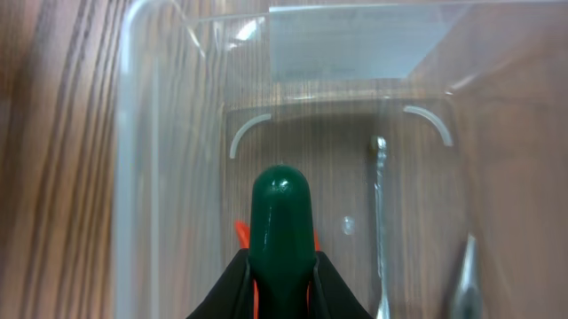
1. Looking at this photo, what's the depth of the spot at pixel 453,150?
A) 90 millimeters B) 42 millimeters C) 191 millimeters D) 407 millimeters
C)
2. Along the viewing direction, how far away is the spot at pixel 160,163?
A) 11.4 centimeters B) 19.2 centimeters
B)
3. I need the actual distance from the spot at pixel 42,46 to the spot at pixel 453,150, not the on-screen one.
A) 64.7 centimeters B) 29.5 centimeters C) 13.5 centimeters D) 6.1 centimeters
B)
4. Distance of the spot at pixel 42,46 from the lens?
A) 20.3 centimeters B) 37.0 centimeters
A)
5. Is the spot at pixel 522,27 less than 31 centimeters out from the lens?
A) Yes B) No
A)
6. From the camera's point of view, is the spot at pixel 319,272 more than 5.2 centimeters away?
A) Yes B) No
A)
